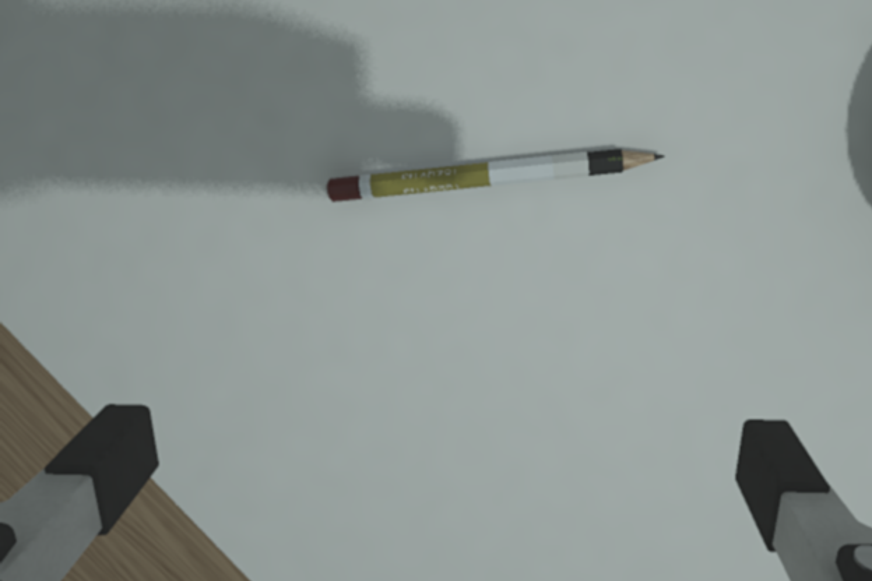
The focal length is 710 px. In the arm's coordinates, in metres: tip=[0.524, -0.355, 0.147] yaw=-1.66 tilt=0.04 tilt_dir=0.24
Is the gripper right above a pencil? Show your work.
Pencil: pixel (485, 173)
Going straight down, the gripper lands at: (487, 214)
Offset right in the picture ~ -0.001 m
Offset up in the picture ~ 0.017 m
Picture right, in the arm's axes = (cos(yaw), sin(yaw)) = (cos(-1.66), sin(-1.66)) = (-0.089, -0.996)
Picture up, in the arm's axes = (-sin(yaw), cos(yaw)) = (0.996, -0.089)
Move = offset right * picture right + offset up * picture up = -0.001 * (-0.089, -0.996) + 0.017 * (0.996, -0.089) = (0.017, -0.001) m
New position = tip + move = (0.524, -0.355) + (0.017, -0.001) = (0.541, -0.356) m
Length of the move = sqrt(0.017**2 + (-0.001)**2) = 0.017 m
Lined up (within 0.02 m)? 0.017 < 0.02, so yes
